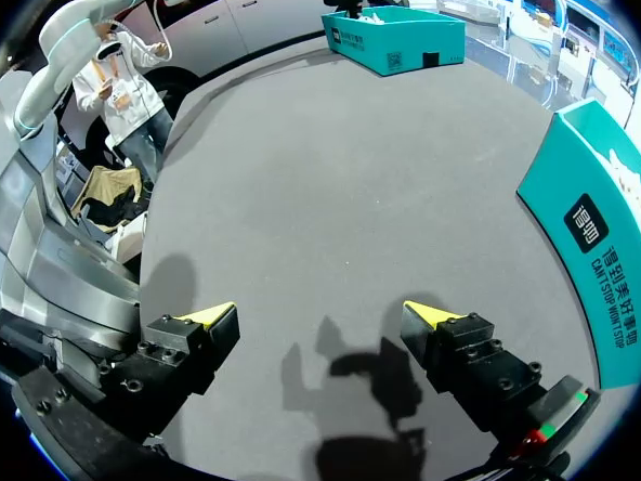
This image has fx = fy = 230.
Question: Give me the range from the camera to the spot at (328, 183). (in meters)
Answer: 0.313 m

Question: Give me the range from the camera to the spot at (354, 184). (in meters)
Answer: 0.302 m

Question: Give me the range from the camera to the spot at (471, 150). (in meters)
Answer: 0.282 m

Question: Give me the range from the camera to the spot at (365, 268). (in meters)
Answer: 0.247 m

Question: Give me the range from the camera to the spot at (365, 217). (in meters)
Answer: 0.276 m

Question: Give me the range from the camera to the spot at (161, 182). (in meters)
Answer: 0.442 m

